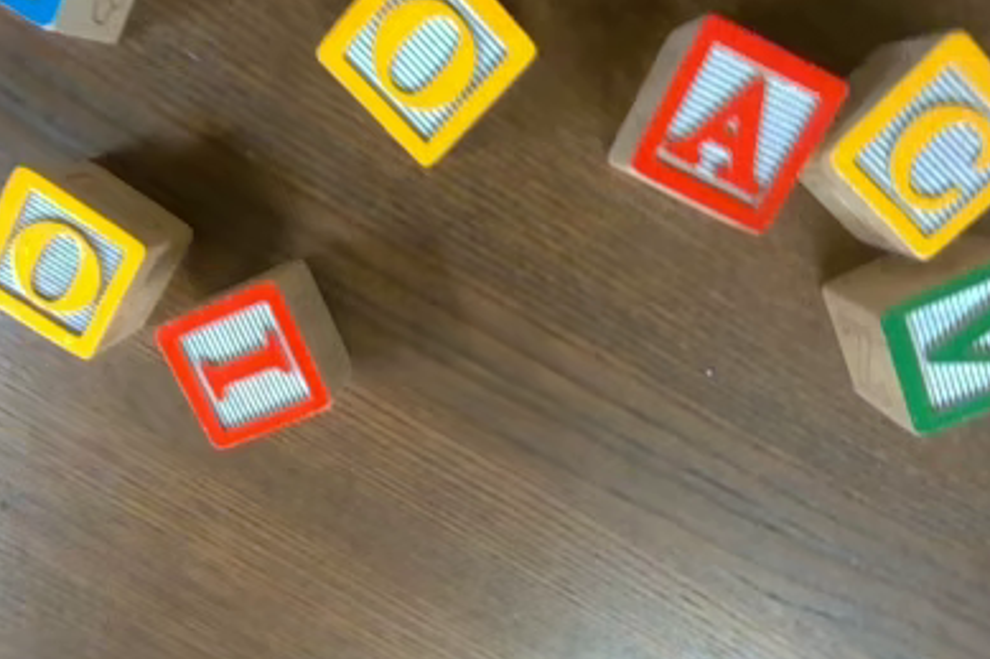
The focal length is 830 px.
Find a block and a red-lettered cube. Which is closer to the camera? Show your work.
Block: pixel (734, 108), depth ~ 15.1 cm
Red-lettered cube: pixel (255, 349), depth ~ 17.5 cm
Compare the depths: 15.1 < 17.5
Closer to the camera: block
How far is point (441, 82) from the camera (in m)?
0.15
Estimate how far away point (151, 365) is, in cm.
20.9
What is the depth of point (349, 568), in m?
0.23
